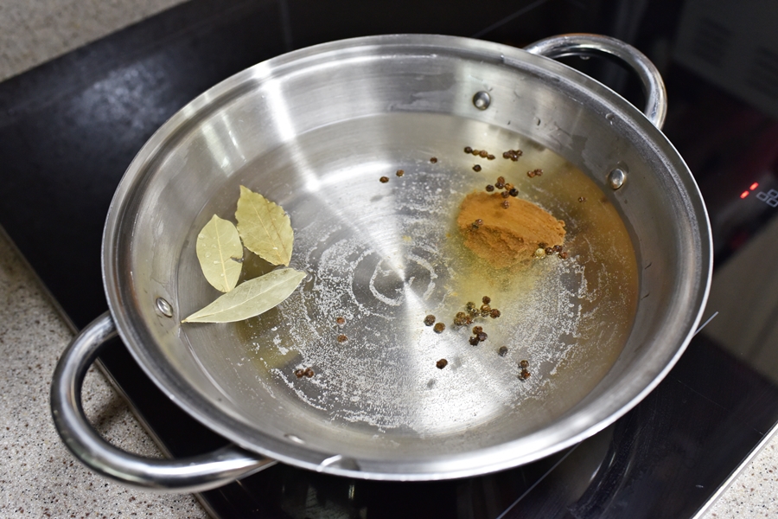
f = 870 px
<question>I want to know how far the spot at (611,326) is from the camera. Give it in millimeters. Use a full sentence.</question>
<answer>Relative to the camera, the spot at (611,326) sits at a depth of 419 mm.</answer>
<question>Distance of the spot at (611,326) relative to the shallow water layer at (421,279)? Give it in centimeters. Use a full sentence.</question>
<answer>Measured in 3D, the distance from the shallow water layer at (421,279) to the spot at (611,326) is 9.9 cm.</answer>
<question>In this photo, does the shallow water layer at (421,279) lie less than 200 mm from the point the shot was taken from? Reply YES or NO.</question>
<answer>NO</answer>
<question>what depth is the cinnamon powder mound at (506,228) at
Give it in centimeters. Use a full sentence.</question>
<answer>From the lens, the cinnamon powder mound at (506,228) is about 46.0 cm away.</answer>
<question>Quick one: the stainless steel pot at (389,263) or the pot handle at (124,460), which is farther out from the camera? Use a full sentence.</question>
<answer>Of the pot handle at (124,460) and the stainless steel pot at (389,263), the camera is farther from the stainless steel pot.</answer>
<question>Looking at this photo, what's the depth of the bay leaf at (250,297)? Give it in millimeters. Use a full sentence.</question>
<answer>The bay leaf at (250,297) sits 432 mm from the camera.</answer>
